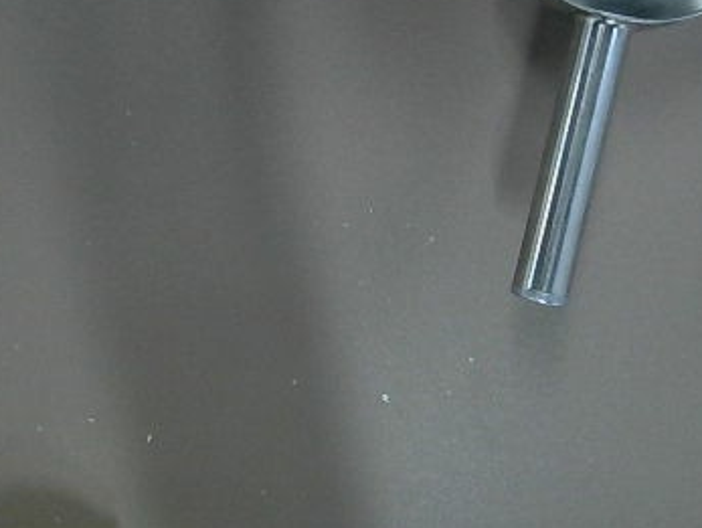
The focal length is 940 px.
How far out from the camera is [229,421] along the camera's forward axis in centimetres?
38.2

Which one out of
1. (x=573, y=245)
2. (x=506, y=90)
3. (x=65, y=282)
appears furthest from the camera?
(x=65, y=282)

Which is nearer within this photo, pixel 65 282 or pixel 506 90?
pixel 506 90

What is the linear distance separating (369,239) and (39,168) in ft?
0.435

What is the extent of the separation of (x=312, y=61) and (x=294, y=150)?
0.035 m

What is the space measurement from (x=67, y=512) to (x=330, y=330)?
0.441ft

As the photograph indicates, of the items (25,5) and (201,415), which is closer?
(25,5)

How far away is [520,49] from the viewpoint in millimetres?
342

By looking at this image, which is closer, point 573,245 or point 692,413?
point 573,245

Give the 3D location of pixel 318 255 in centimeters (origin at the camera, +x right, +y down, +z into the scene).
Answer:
(-1.3, -0.3, 36.5)

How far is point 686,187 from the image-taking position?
0.349m

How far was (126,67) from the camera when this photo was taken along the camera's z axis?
13.94 inches

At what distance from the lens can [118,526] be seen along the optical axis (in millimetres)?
395

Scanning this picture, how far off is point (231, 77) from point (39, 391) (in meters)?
0.150

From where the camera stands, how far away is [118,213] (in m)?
0.367

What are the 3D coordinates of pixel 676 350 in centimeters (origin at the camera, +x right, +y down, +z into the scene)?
(12.4, 3.3, 36.3)

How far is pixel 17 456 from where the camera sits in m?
0.391

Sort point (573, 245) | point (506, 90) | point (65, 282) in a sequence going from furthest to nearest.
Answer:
point (65, 282) > point (506, 90) > point (573, 245)

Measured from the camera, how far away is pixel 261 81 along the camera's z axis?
351 mm

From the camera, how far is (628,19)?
0.291 meters

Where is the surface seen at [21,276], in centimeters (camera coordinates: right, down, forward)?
(-13.2, 0.5, 37.5)

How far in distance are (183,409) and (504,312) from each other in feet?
0.439

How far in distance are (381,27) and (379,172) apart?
0.055 meters
